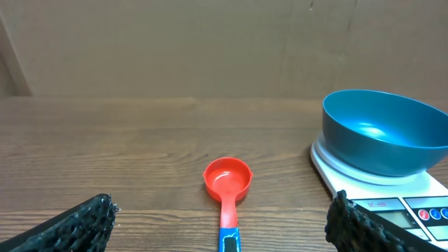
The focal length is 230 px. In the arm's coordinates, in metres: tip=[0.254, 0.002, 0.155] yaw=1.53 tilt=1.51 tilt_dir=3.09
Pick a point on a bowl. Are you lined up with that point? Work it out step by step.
Bowl: pixel (385, 129)
Spot straight below the gripper: below the picture
Gap right in the picture ≈ 0.275 m
Gap up in the picture ≈ 0.260 m
Picture right, in the arm's axes = (cos(yaw), sin(yaw)) = (cos(1.53), sin(1.53)) = (0.041, 0.999)
Picture up, in the arm's axes = (-sin(yaw), cos(yaw)) = (-0.999, 0.041)
Move = gap right * picture right + gap up * picture up = 0.275 * (0.041, 0.999) + 0.260 * (-0.999, 0.041) = (-0.248, 0.285) m
New position = tip + move = (0.254, 0.002) + (-0.248, 0.285) = (0.006, 0.287) m
Distance to move = sqrt((-0.248)^2 + 0.285^2) = 0.378 m
Lined up (within 0.02 m)? 0.378 >= 0.02, so no
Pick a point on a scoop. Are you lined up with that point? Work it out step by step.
Scoop: pixel (227, 174)
Spot straight below the gripper: below the picture
Gap right in the picture ≈ 0.010 m
Gap up in the picture ≈ 0.187 m
Picture right, in the arm's axes = (cos(yaw), sin(yaw)) = (cos(1.53), sin(1.53)) = (0.041, 0.999)
Picture up, in the arm's axes = (-sin(yaw), cos(yaw)) = (-0.999, 0.041)
Move = gap right * picture right + gap up * picture up = 0.010 * (0.041, 0.999) + 0.187 * (-0.999, 0.041) = (-0.186, 0.018) m
New position = tip + move = (0.254, 0.002) + (-0.186, 0.018) = (0.068, 0.020) m
Distance to move = sqrt((-0.186)^2 + 0.018^2) = 0.187 m
Lined up (within 0.02 m)? 0.187 >= 0.02, so no
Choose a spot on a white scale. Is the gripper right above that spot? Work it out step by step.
White scale: pixel (407, 199)
Spot straight below the gripper: below the picture
Gap right in the picture ≈ 0.239 m
Gap up in the picture ≈ 0.138 m
Picture right, in the arm's axes = (cos(yaw), sin(yaw)) = (cos(1.53), sin(1.53)) = (0.041, 0.999)
Picture up, in the arm's axes = (-sin(yaw), cos(yaw)) = (-0.999, 0.041)
Move = gap right * picture right + gap up * picture up = 0.239 * (0.041, 0.999) + 0.138 * (-0.999, 0.041) = (-0.128, 0.244) m
New position = tip + move = (0.254, 0.002) + (-0.128, 0.244) = (0.126, 0.246) m
Distance to move = sqrt((-0.128)^2 + 0.244^2) = 0.276 m
Lined up (within 0.02 m)? 0.276 >= 0.02, so no
